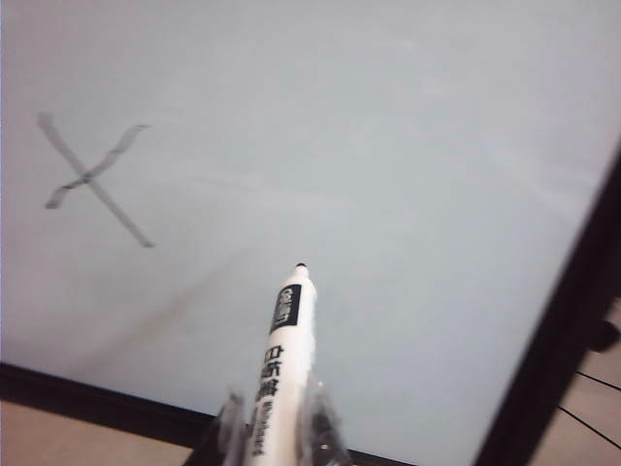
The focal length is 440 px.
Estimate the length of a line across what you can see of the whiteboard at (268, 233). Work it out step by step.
Real span ≈ 45.1 cm
Endpoints: (9, 233), (576, 233)
Span in the image = 576 - 9 = 567 px
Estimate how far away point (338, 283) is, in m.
0.342
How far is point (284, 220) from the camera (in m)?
0.331
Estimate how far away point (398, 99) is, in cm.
28.8
